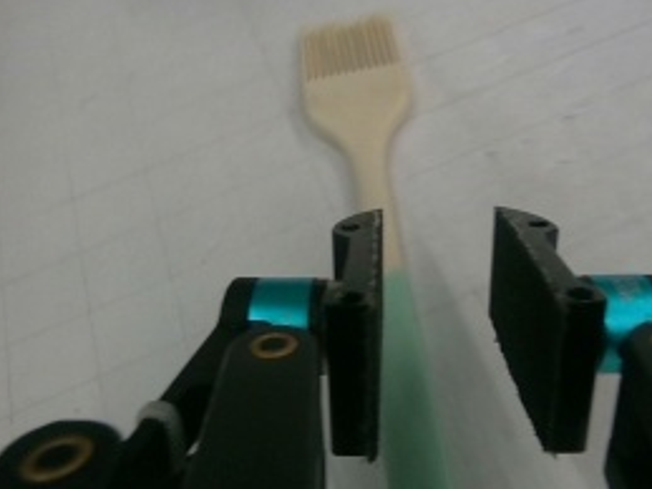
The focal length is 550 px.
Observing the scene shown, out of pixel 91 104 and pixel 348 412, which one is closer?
pixel 348 412

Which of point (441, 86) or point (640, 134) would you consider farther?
point (441, 86)

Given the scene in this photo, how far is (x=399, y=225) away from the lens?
5.94 inches

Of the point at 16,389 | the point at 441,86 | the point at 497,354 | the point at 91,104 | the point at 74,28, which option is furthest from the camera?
the point at 74,28

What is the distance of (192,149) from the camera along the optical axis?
180 mm

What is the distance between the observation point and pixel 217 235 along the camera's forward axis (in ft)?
0.531

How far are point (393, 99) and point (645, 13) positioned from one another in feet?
0.294

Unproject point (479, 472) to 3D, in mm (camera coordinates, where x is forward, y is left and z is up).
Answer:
(117, -34, -50)

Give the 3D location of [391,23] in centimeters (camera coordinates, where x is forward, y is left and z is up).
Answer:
(19.0, -2.3, 7.8)

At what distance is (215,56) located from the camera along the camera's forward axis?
0.199 meters

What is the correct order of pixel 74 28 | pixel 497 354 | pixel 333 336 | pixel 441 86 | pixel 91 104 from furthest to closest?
pixel 74 28 → pixel 91 104 → pixel 441 86 → pixel 497 354 → pixel 333 336

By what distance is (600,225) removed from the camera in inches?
5.43

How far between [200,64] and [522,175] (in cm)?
12.0

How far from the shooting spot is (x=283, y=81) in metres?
0.187

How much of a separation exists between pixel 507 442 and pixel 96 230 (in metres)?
0.130

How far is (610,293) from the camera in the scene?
7.2cm

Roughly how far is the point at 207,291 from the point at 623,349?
11.2 cm

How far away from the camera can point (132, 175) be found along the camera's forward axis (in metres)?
0.180

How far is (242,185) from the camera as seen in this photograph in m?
0.169

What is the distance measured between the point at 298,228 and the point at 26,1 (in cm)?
17.2

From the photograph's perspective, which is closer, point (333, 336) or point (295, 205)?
point (333, 336)

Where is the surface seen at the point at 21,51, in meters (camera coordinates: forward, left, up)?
(0.223, 0.117, 0.075)

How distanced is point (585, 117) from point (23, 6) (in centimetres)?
22.6
